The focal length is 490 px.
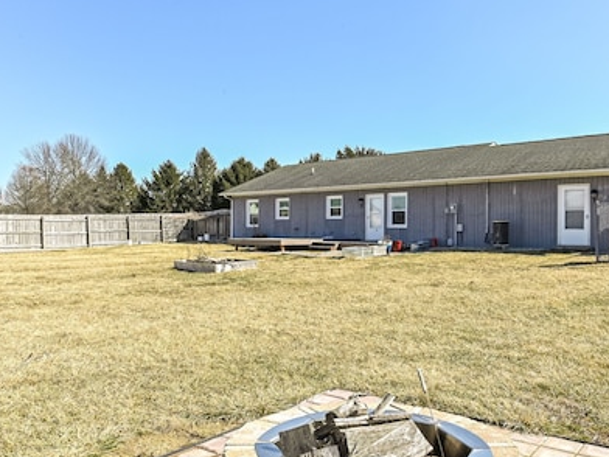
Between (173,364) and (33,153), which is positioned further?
(33,153)

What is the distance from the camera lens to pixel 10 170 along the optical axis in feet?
125

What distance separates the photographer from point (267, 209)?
23.1 m

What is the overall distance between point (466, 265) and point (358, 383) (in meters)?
8.56

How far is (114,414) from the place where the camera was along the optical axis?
3472mm

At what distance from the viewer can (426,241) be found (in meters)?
17.2

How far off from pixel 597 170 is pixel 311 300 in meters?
10.2

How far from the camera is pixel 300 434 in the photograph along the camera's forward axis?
1925mm

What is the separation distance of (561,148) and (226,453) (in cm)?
1744

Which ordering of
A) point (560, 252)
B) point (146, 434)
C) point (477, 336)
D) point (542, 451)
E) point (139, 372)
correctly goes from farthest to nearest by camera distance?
point (560, 252) > point (477, 336) > point (139, 372) > point (146, 434) > point (542, 451)

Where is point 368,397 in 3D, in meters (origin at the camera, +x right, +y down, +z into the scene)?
(0.44, 1.14, 3.28)

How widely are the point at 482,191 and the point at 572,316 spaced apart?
10500 mm

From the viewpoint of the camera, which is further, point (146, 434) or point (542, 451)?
point (146, 434)

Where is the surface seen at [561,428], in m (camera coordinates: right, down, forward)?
(1.61, 1.25, 2.94)

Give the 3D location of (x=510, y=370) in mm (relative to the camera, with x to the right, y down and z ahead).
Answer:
(1771, 1218, 4064)

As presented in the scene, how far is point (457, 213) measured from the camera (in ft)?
54.4

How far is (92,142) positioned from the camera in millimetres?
38163

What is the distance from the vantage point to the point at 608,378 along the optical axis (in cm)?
377

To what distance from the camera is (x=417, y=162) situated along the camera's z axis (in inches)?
776

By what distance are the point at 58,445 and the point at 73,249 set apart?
70.6ft

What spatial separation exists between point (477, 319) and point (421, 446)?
15.1 feet

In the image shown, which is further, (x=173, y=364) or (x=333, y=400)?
(x=173, y=364)

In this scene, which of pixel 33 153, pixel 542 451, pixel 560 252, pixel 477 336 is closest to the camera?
pixel 542 451
